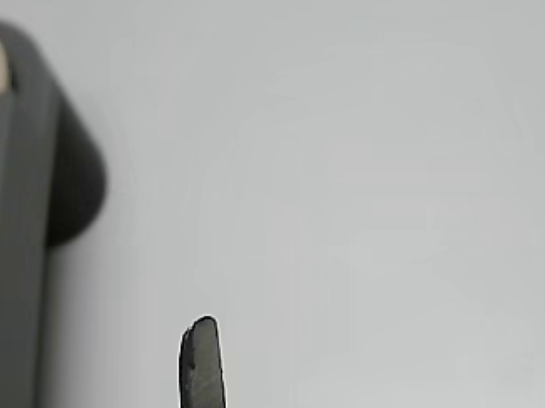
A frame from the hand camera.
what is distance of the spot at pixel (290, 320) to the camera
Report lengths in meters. roughly 0.301 m
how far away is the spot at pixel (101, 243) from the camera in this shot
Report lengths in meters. roughly 0.326 m
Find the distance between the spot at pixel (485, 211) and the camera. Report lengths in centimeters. roughly 30.1 cm
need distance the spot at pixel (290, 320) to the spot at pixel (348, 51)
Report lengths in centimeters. roughly 8.4 cm
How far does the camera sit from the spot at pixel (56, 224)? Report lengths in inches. roughly 12.7 in
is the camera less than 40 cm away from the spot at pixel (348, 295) yes
